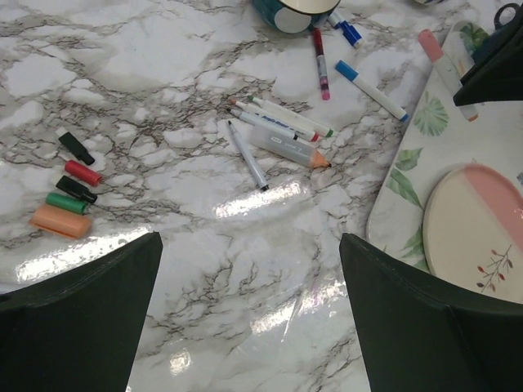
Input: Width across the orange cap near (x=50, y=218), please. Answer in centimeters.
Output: About 2.1 cm across.
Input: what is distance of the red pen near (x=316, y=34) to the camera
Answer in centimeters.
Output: I'd say 41.7 cm.
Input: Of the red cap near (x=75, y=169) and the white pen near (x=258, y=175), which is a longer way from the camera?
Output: That would be the white pen.
